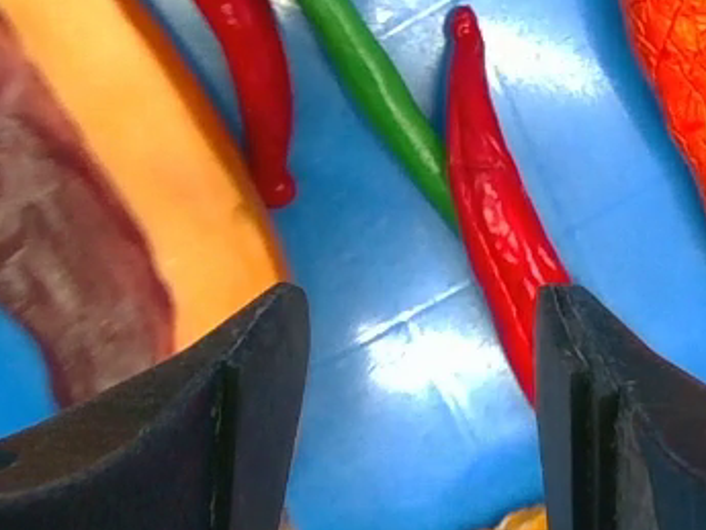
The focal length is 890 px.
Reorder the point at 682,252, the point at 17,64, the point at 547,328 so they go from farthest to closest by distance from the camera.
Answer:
1. the point at 682,252
2. the point at 17,64
3. the point at 547,328

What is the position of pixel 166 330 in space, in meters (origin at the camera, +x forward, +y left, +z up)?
(0.233, 0.046, -0.016)

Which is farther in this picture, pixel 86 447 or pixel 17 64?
pixel 17 64

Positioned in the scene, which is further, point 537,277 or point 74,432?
point 537,277

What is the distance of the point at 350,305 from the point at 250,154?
0.053 metres

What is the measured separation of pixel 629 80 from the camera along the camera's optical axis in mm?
243

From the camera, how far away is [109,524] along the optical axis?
2.74 inches

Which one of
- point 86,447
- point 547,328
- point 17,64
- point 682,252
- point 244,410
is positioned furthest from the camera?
point 682,252

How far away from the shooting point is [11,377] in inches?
10.22

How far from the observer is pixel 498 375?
26.5 centimetres

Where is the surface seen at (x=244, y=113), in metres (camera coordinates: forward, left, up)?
(0.231, 0.027, 0.039)

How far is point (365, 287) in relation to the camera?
25.9cm

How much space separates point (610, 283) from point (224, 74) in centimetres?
12.6

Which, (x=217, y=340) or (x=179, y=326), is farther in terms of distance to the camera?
(x=179, y=326)

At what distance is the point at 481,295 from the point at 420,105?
0.192 ft

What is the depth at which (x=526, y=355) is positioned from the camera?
0.236 m

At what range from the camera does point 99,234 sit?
22.8 cm

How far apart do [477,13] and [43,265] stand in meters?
0.129

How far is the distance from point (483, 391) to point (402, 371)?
2.6 centimetres

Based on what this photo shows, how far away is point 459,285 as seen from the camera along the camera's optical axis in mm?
258

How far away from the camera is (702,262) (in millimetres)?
259

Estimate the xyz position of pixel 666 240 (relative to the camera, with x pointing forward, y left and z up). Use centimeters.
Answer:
(25.7, -9.4, 0.7)
